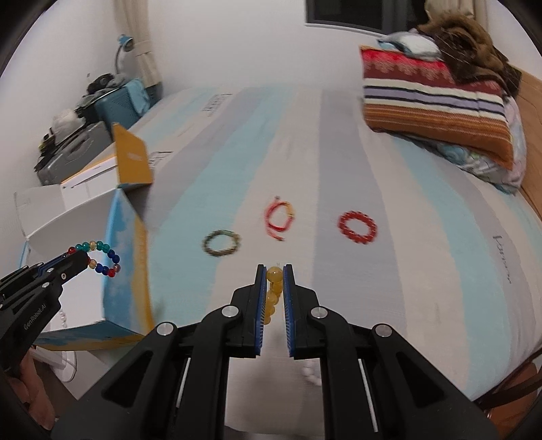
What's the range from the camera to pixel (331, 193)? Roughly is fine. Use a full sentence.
The depth of pixel (331, 193) is 43 centimetres.
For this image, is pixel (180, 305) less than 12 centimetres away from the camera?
No
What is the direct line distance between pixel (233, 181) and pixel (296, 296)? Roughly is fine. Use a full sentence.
The actual distance between pixel (233, 181) and pixel (296, 296) is close to 41 centimetres.
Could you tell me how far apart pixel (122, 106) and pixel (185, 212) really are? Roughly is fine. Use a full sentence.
Measured in 3D, the distance from pixel (122, 106) to pixel (185, 212) is 102 centimetres.
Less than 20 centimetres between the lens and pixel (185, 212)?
No
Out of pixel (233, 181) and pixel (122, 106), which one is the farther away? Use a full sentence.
Of pixel (233, 181) and pixel (122, 106), the one sitting further away is pixel (122, 106).
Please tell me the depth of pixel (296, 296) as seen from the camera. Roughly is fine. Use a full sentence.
In camera coordinates, pixel (296, 296) has a depth of 9 centimetres.
